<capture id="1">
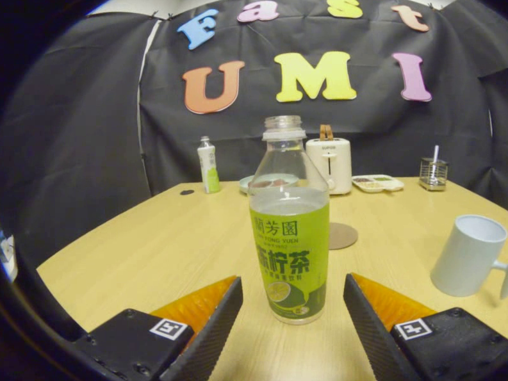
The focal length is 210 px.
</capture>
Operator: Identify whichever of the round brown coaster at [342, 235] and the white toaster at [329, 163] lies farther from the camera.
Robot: white toaster
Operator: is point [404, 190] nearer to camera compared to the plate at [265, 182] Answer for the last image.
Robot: No.
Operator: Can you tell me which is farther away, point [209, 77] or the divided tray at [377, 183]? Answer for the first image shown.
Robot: point [209, 77]
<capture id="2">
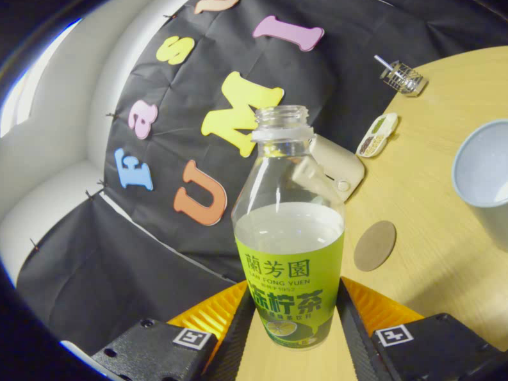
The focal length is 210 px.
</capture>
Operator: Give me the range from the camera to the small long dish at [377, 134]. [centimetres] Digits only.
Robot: 49
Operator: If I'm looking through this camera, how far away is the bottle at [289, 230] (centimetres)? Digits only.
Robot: 9
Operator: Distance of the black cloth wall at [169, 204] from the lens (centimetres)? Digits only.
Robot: 103
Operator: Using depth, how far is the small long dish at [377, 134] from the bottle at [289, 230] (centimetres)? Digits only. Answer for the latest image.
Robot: 57
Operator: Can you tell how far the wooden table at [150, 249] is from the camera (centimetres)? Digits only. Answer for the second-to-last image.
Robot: 32
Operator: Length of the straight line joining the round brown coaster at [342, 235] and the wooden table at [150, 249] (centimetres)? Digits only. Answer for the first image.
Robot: 33
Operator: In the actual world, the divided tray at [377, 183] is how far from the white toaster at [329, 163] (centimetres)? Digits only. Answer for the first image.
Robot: 19
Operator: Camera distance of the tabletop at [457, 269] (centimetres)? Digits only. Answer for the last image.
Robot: 11
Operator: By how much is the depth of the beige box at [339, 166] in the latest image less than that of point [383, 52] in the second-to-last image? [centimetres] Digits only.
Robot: 10
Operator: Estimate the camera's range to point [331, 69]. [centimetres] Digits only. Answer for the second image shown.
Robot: 59
